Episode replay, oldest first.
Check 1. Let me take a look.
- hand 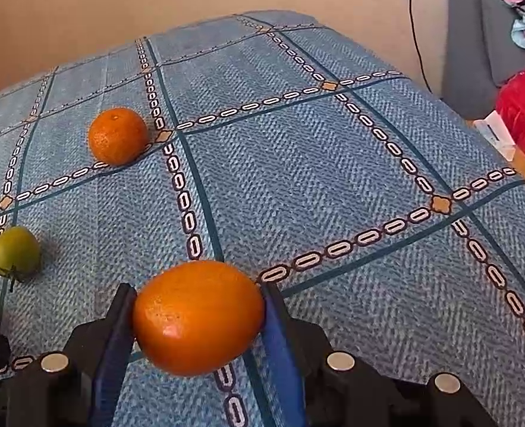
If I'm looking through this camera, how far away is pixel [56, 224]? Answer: 196 mm
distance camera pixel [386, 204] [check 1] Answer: 178 mm
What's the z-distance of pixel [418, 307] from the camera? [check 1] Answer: 137 mm
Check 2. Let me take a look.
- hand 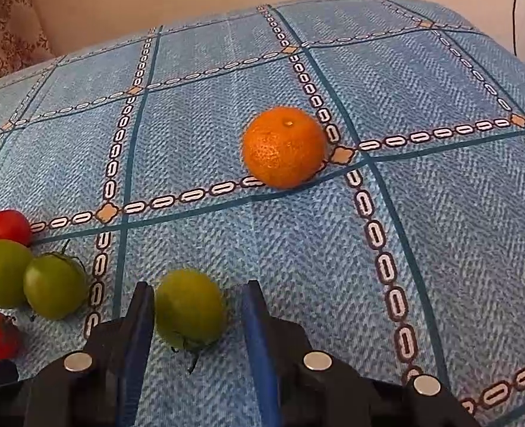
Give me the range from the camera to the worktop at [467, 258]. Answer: 136 mm
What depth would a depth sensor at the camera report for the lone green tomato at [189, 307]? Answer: 115 mm
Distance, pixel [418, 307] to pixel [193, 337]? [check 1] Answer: 92 mm
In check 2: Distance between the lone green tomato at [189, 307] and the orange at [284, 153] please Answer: 79 mm
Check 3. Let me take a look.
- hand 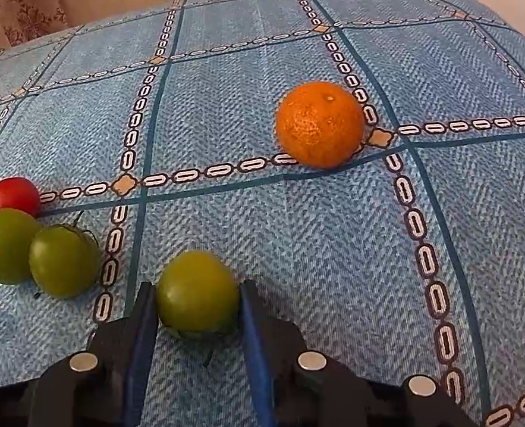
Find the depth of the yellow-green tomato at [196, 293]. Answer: 108 mm
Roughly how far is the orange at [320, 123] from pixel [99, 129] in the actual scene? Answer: 132 mm
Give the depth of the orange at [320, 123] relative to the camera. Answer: 143 mm
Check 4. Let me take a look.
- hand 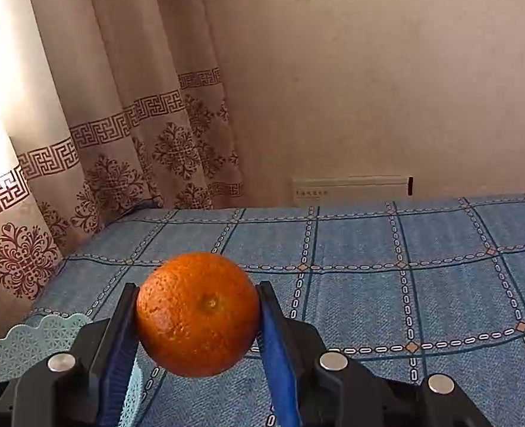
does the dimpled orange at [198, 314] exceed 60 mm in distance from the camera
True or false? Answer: True
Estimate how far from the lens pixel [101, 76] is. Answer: 599 mm
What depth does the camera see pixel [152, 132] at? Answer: 807 mm
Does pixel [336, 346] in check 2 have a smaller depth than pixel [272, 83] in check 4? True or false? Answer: True
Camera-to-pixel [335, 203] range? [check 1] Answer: 181 mm
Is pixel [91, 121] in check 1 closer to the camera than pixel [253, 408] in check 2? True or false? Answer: False
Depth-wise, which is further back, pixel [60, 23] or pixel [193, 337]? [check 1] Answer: Pixel [60, 23]
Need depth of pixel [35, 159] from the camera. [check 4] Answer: 519 mm
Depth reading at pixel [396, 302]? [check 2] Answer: 130 mm
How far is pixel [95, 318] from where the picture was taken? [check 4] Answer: 408 mm
